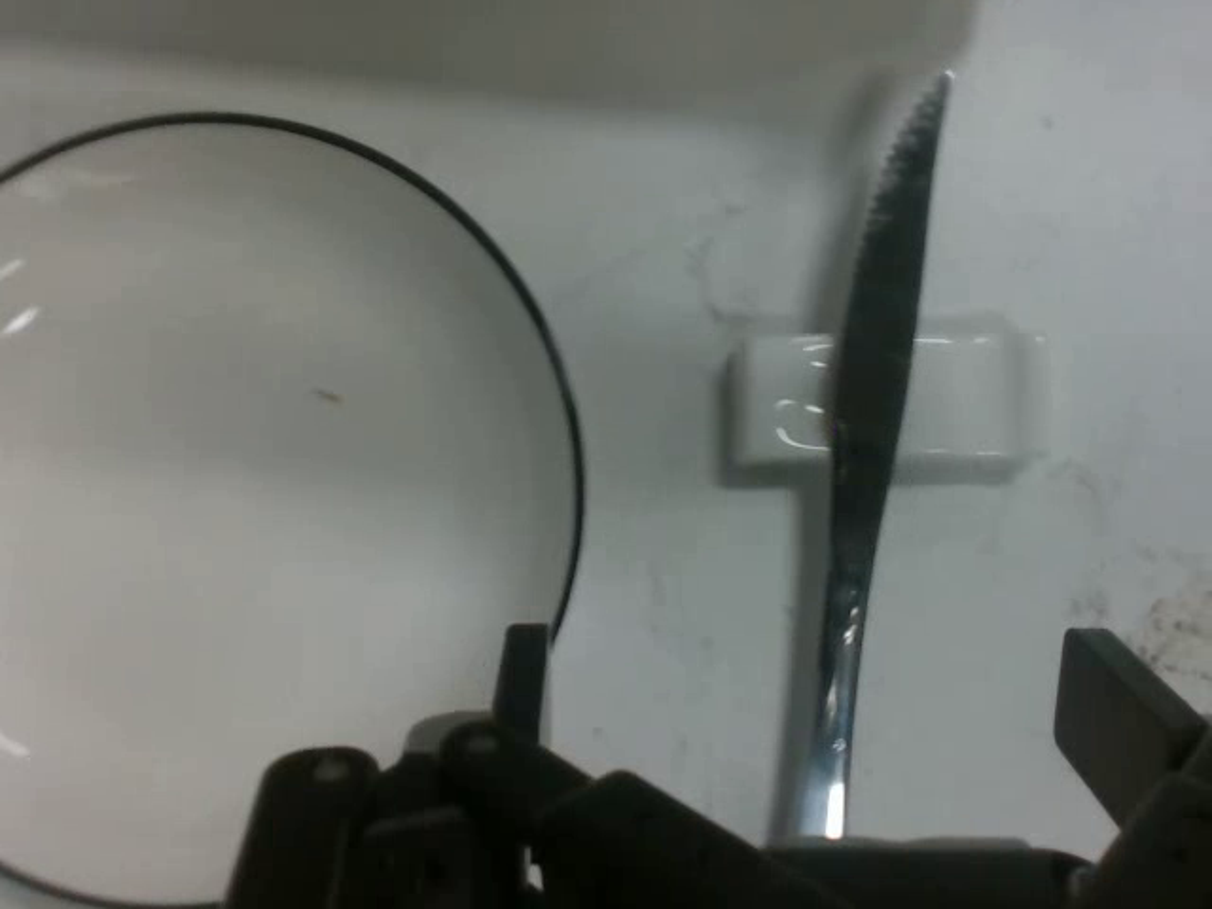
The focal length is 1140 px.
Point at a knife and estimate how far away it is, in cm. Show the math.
Position in the image: (881, 313)
Edges: (831, 447), (895, 456)
Apparent size = √((895 - 831)² + (456 - 447)²) = 65 px
Real size ≈ 1.5 cm
Distance from the camera = focal length · real size / apparent size = 1140 · 1.5 / 65 = 26.3 cm
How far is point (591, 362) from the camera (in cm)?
28.8
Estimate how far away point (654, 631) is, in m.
0.28
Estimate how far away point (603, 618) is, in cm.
28.1
